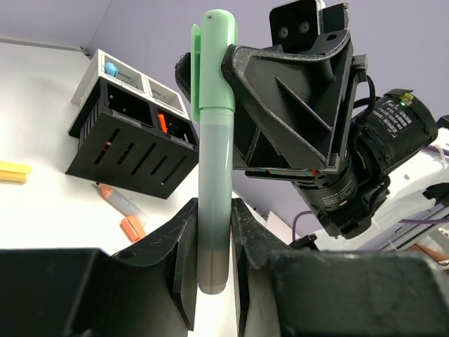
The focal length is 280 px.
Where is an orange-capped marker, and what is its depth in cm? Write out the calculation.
Position in the image: (133, 228)
Opposite edges: (125, 232), (140, 223)
Apparent size = √((140 − 125)² + (232 − 223)²) = 17 px
Physical size ≈ 2.6 cm
Depth = focal length × physical size / apparent size = 280 × 2.6 / 17 = 42.8 cm
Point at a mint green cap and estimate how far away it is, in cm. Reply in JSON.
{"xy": [211, 93], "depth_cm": 11.3}
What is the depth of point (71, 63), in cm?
66.5
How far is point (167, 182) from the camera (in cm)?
51.1
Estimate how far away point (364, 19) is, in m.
0.60
